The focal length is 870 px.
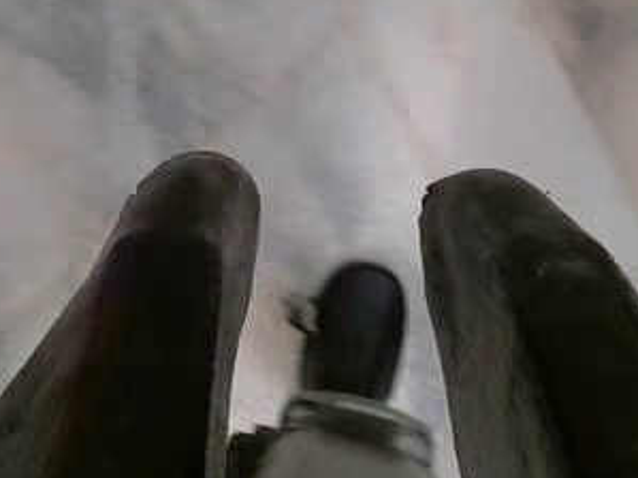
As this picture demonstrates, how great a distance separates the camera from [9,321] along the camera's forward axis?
0.653 meters

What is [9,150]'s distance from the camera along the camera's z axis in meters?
0.638

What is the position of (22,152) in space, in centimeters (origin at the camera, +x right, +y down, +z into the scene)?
(-22.7, -6.6, 63.8)

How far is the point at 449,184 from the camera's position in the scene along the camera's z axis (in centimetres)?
9.9

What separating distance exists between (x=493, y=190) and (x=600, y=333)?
2.8 cm

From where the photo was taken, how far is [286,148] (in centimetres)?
65.2

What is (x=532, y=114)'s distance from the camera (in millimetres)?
660

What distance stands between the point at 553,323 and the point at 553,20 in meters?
0.630

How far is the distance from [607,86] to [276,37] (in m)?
0.256

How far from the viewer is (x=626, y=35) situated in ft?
2.157

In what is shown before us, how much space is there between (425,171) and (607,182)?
0.140 m

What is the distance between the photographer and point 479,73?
65.4 centimetres

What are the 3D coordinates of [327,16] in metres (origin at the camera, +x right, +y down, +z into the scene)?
(0.005, -0.170, 0.642)

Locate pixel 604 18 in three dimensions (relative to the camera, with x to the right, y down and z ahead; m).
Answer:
(0.218, -0.170, 0.655)

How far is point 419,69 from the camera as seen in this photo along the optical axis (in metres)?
0.651

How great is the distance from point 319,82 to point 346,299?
16.5cm

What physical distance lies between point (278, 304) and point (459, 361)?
22.70 inches

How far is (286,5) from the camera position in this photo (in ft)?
2.097
